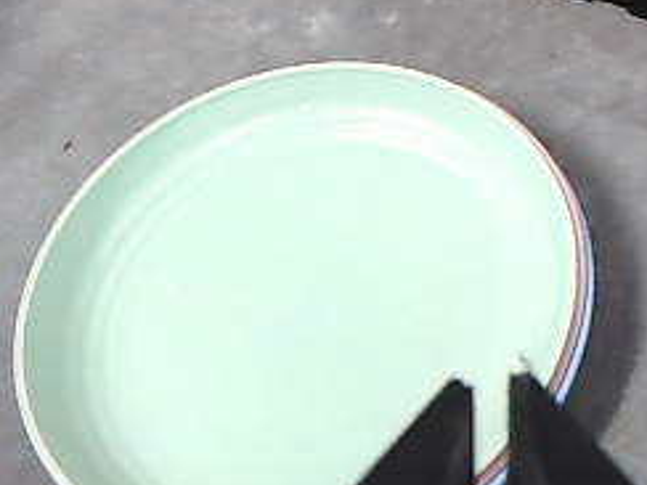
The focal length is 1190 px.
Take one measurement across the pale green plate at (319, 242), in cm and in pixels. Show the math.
Real size ~ 20.9 cm
Opposite edges: (22, 414), (576, 208)
Apparent size = sqrt((576 - 22)**2 + (414 - 208)**2) = 591 px
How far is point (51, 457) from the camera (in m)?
0.411
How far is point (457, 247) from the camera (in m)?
0.456
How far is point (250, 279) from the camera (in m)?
0.471
